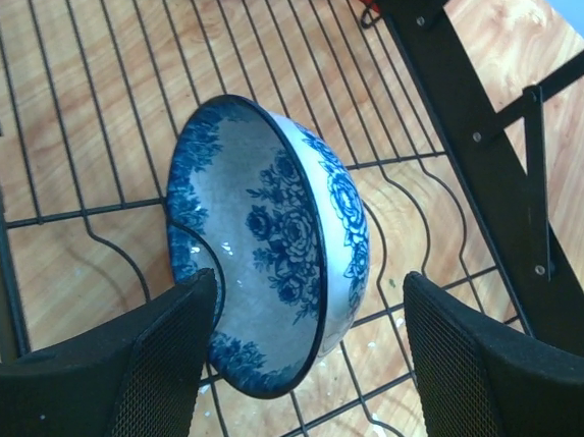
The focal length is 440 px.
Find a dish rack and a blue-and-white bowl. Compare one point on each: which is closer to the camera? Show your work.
Dish rack: at (478, 148), depth ≈ 30.1 cm
Blue-and-white bowl: at (278, 220), depth ≈ 21.7 cm
Comparison: 21.7 < 30.1
Closer to the camera: blue-and-white bowl
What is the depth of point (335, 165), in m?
0.152
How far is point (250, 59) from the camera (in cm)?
30.2
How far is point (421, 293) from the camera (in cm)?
12.4
